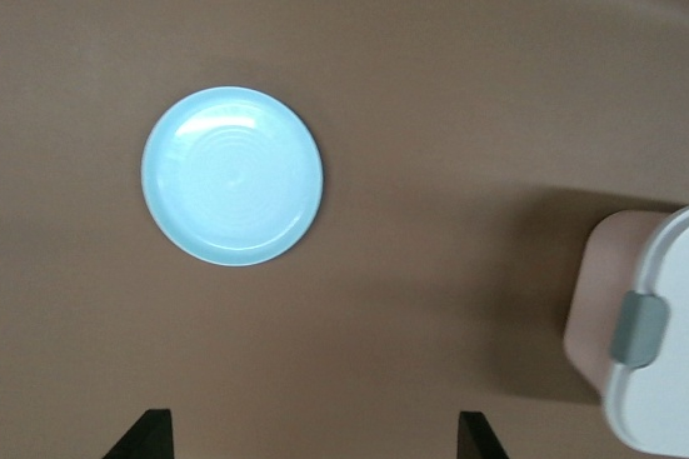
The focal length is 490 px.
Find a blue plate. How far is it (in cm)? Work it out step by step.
Location: (231, 174)
Edge pixels: (141, 176), (323, 176)
Span in the image = 323 − 141 = 182 px
True span ≈ 18.8 cm
Distance from the camera = focal length × true span / span in the image = 490 × 18.8 / 182 = 50.6 cm
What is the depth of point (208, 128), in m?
0.501
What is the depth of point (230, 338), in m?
0.560
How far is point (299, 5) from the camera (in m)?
0.491
